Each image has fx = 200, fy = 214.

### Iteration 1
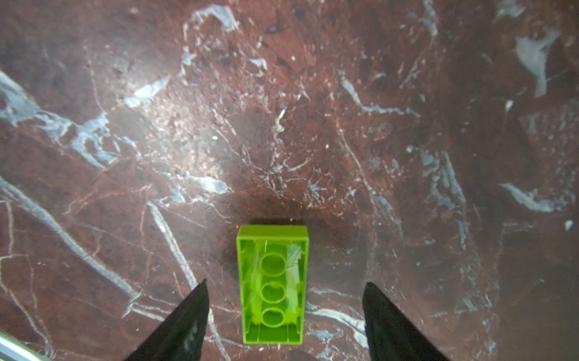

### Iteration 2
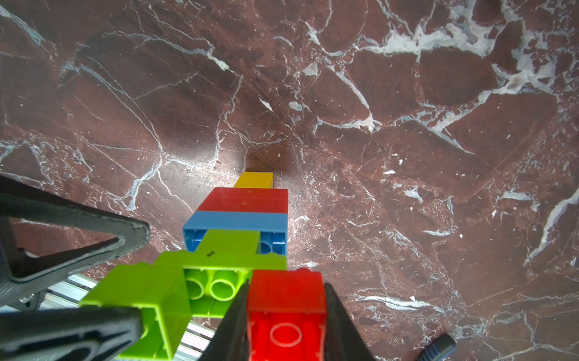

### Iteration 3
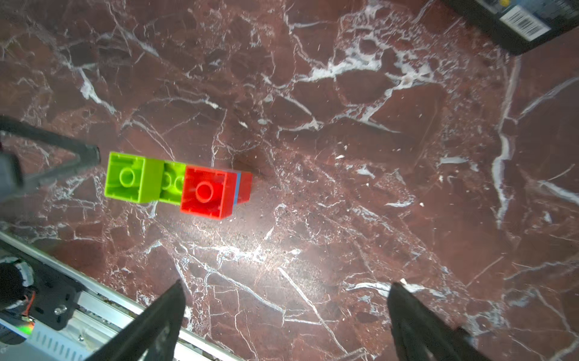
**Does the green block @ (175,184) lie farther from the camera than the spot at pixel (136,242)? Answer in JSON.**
{"value": false}

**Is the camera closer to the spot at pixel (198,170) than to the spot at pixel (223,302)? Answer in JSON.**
{"value": true}

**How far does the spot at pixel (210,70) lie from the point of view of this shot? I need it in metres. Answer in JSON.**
{"value_m": 0.296}

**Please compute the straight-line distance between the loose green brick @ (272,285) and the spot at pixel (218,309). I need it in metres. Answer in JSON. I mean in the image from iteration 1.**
{"value_m": 0.045}

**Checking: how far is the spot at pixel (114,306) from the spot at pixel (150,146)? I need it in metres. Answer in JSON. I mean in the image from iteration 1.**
{"value_m": 0.099}

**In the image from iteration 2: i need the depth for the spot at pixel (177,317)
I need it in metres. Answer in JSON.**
{"value_m": 0.091}

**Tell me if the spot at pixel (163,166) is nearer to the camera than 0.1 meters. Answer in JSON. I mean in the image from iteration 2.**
{"value": false}

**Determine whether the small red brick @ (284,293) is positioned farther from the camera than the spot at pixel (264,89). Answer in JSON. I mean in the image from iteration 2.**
{"value": false}

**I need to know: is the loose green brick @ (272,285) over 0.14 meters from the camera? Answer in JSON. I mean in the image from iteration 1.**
{"value": false}

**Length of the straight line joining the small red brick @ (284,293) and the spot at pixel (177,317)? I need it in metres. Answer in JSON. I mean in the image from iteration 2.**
{"value_m": 0.051}

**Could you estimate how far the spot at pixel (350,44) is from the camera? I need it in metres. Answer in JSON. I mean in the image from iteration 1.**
{"value_m": 0.078}

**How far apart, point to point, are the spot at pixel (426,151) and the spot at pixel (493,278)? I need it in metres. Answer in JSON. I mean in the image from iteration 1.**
{"value_m": 0.088}

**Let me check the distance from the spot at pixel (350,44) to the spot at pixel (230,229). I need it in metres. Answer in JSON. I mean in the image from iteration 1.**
{"value_m": 0.093}

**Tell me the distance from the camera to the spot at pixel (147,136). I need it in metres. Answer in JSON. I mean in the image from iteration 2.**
{"value_m": 0.204}

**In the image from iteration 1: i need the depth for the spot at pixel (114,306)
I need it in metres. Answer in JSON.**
{"value_m": 0.121}

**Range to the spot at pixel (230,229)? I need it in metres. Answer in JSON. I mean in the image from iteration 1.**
{"value_m": 0.104}

